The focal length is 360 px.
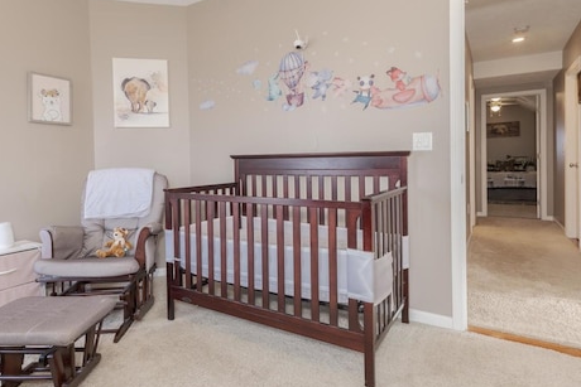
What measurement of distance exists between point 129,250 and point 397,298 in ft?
5.89

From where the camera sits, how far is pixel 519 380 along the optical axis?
176cm

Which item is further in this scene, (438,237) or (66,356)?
(438,237)

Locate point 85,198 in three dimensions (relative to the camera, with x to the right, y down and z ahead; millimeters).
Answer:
(-1570, 33, 2717)

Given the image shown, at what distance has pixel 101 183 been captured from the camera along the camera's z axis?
273 cm

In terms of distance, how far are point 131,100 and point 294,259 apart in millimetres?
2247

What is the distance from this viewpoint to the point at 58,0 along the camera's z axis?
2.77m

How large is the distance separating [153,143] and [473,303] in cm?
289

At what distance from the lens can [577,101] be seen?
13.8 feet

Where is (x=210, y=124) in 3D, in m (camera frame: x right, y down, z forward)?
(-0.72, -0.63, 3.18)

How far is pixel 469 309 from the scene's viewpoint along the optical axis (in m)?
2.56

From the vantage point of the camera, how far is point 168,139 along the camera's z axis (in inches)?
129

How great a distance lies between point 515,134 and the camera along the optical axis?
407 inches

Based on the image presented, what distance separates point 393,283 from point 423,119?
1.01 m

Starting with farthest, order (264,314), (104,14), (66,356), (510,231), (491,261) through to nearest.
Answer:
(510,231) → (491,261) → (104,14) → (264,314) → (66,356)

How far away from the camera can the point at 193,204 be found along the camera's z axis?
2.48 m

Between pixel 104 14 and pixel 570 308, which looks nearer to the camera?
pixel 570 308

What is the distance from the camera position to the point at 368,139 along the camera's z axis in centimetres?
244

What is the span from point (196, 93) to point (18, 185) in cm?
157

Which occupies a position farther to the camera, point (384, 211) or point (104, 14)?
point (104, 14)

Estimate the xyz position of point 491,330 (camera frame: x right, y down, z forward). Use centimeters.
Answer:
(118, 80, 224)

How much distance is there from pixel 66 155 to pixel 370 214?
259 centimetres

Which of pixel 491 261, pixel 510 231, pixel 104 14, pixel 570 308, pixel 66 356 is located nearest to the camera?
pixel 66 356
